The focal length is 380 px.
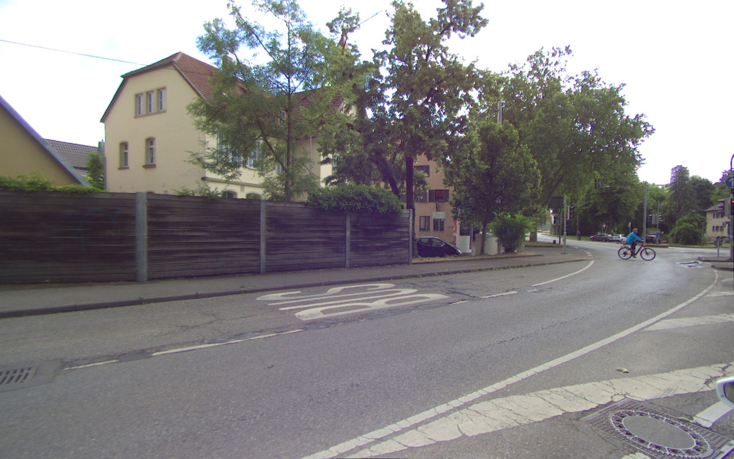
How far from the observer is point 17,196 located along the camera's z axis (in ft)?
26.8

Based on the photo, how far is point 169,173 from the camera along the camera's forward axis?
75.0 ft

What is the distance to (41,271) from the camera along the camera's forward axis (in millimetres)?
8366

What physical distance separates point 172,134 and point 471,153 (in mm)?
17414

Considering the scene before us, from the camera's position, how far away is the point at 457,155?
17597mm

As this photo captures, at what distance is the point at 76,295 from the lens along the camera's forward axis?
7.09m

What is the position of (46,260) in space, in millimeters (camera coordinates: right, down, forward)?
(-7219, 598, 8389)

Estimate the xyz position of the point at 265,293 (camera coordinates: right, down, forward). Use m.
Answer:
(-2.31, 1.31, 8.34)

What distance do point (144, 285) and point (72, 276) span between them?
6.29 ft

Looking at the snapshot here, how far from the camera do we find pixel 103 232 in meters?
8.73

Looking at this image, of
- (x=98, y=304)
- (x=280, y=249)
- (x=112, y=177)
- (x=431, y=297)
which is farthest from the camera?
(x=112, y=177)

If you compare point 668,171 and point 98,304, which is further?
point 668,171

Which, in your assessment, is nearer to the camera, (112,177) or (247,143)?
(247,143)

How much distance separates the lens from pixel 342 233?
1276 cm

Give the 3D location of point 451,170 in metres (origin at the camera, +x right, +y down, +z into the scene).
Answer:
(4.55, -3.29, 20.93)

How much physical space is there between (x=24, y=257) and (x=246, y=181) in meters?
16.4

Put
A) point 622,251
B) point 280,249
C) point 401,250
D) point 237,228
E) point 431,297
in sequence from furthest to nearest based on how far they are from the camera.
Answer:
point 622,251, point 401,250, point 280,249, point 237,228, point 431,297

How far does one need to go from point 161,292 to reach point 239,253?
306 cm

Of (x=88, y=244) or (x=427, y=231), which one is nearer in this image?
(x=88, y=244)

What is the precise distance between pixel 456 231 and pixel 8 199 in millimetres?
24230

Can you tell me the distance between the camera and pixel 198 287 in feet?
26.7

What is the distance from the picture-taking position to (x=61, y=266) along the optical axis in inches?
334

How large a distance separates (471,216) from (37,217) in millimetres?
18051
